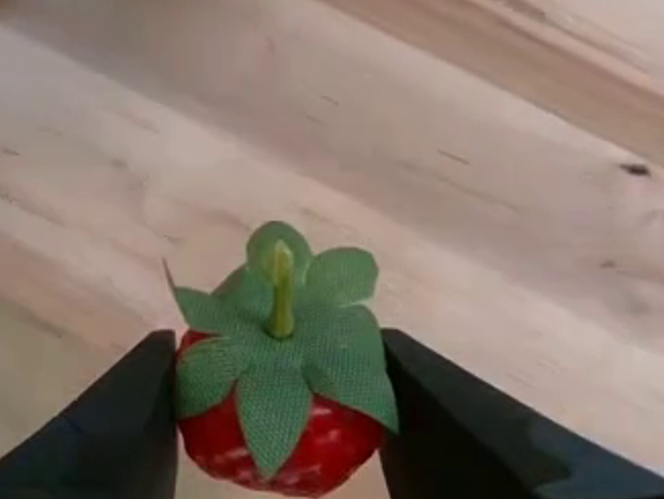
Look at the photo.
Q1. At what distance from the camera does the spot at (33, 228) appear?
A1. That's 7.7 in.

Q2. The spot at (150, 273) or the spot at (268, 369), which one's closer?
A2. Should be the spot at (268, 369).

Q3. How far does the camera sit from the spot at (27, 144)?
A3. It's 7.6 in away.

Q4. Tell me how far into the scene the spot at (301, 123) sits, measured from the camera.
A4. I'd say 7.7 in.

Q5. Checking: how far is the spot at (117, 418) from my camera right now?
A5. Depth: 2.8 in.

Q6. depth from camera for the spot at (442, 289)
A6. 8.0 in, roughly.

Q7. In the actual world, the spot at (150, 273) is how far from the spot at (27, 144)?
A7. Somewhere around 2.2 in.

